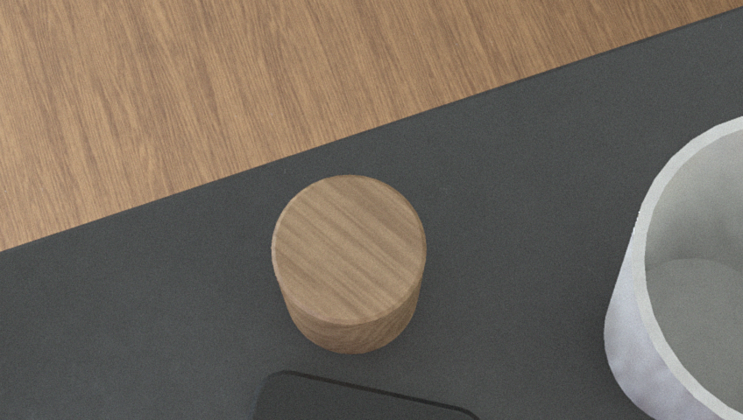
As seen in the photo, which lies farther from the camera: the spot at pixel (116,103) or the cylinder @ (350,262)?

The spot at pixel (116,103).

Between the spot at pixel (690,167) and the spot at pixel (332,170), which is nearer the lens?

The spot at pixel (690,167).

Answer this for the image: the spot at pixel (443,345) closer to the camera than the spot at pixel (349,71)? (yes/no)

Yes.

